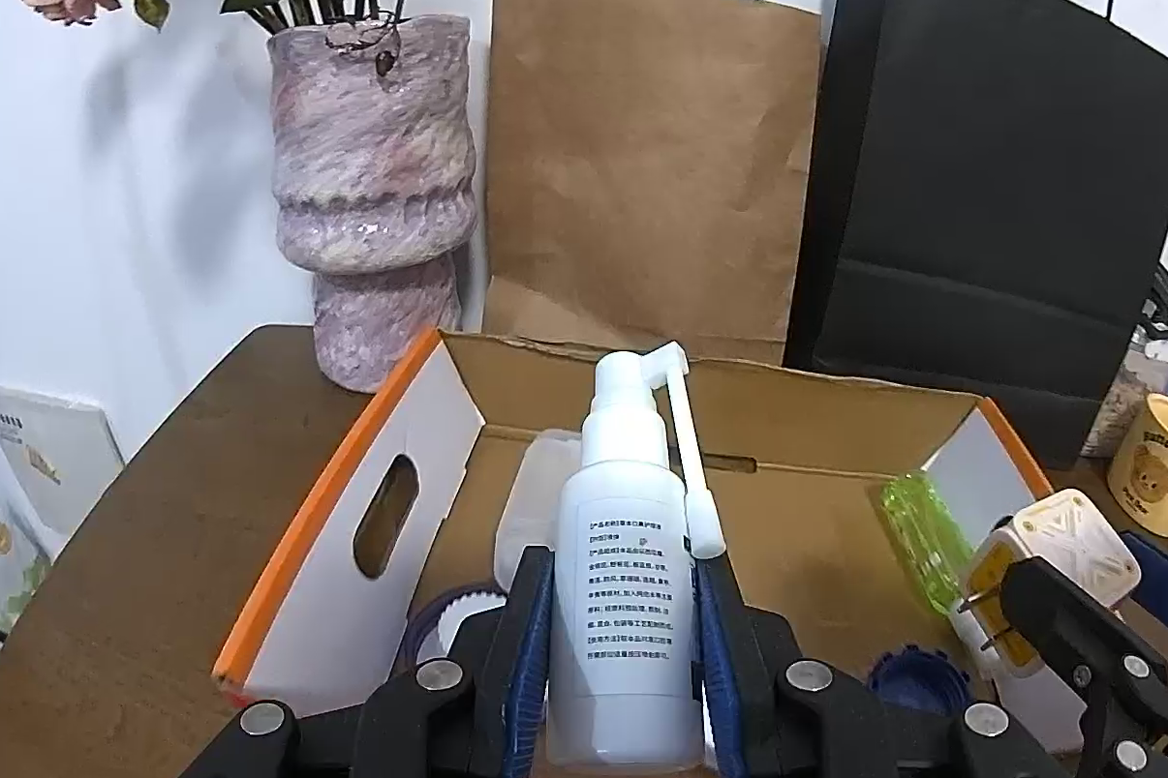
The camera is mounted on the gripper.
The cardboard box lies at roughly 34.0 cm from the camera.
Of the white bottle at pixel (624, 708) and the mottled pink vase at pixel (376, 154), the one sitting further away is the mottled pink vase.
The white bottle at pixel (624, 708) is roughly 2.5 cm across.
